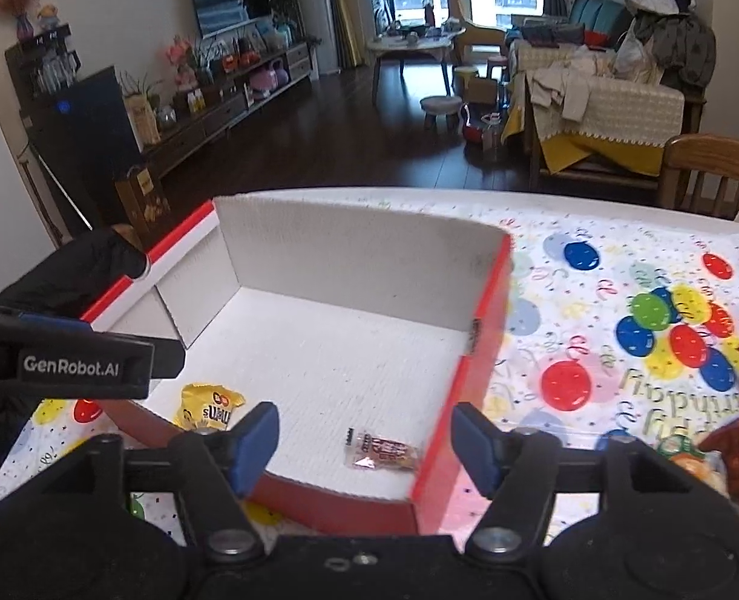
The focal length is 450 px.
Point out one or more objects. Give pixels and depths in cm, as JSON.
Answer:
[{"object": "box", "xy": [352, 372], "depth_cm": 36.8}, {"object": "table", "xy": [588, 282], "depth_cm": 41.4}, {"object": "small packet", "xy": [380, 449], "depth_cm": 30.4}]

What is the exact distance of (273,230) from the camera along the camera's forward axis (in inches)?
15.99

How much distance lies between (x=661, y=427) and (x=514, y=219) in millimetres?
304

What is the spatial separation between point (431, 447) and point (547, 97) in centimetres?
180.8

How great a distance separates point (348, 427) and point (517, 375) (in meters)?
0.139

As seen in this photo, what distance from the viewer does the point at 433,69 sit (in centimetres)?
371.1

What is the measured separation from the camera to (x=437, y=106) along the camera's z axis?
8.685ft

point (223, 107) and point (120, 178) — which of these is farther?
point (223, 107)

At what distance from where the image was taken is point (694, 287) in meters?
0.389

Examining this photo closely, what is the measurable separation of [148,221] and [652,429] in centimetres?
232.7

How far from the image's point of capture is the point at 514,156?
7.481ft

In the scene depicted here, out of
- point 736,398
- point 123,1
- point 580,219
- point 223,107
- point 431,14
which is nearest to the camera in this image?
point 736,398

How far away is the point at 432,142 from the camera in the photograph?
100.98 inches

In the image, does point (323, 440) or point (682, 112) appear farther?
point (682, 112)

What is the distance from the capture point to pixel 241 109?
3.027m

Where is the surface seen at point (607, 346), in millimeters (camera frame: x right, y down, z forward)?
(205, 40, 349)

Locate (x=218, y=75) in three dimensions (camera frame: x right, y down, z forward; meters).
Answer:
(-1.099, -1.638, 2.880)

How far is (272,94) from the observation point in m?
3.378
